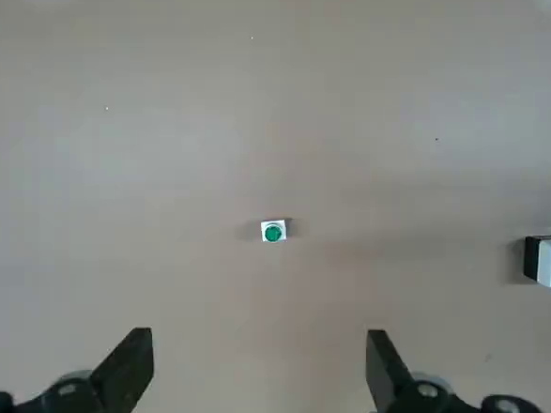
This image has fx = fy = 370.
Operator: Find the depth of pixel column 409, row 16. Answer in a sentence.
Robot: Measured from the camera, pixel column 409, row 16 is 56.7 centimetres away.
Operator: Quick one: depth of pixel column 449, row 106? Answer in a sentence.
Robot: The distance from the camera to pixel column 449, row 106 comes out to 57.9 centimetres.
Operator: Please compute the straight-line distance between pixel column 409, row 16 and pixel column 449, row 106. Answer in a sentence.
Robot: The distance from pixel column 409, row 16 to pixel column 449, row 106 is 15.3 centimetres.
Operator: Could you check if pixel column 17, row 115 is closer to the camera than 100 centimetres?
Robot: Yes
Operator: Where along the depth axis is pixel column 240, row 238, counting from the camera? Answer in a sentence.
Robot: Pixel column 240, row 238 appears at a camera distance of 60.7 centimetres.
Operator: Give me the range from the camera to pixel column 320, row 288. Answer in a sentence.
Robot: The z-distance from the camera to pixel column 320, row 288 is 61.3 centimetres.
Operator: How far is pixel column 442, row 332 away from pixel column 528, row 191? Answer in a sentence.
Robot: The actual distance between pixel column 442, row 332 and pixel column 528, row 191 is close to 27.5 centimetres.
